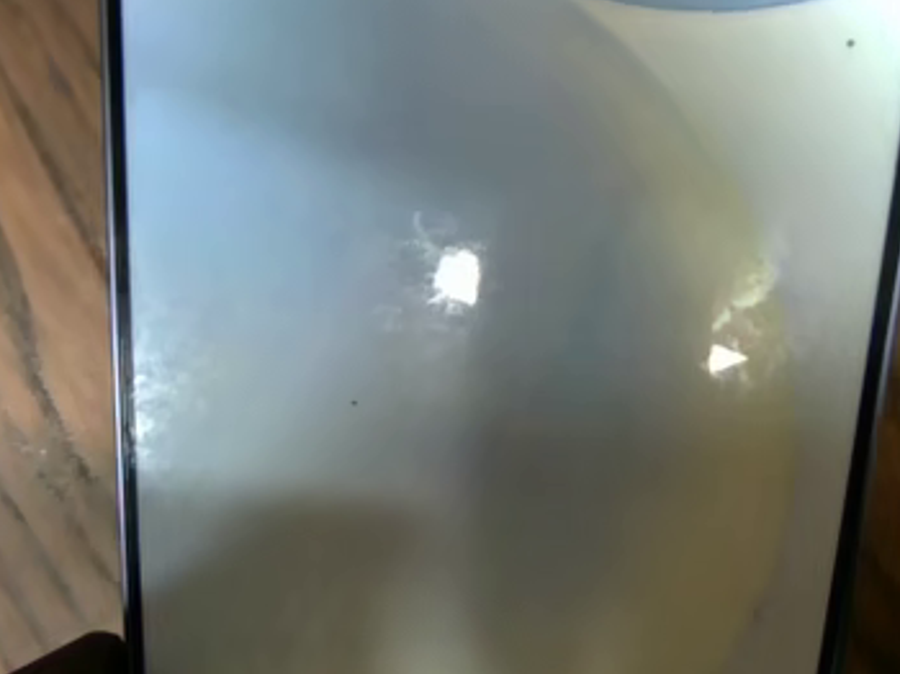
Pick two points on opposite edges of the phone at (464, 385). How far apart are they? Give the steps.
Actual span ≈ 7.8 cm
Edges: (135, 385), (862, 385)
Span in pixels = 862 - 135 = 727 px
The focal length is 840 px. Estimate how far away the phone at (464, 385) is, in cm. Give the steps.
Depth = focal length · actual span / span in pixels = 840 · 7.8 / 727 = 9.0 cm
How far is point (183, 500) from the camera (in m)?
0.09
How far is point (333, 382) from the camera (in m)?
0.09
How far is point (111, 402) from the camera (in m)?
0.09
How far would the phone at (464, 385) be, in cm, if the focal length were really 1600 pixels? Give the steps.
Depth = focal length · actual span / span in pixels = 1600 · 7.8 / 727 = 17.2 cm
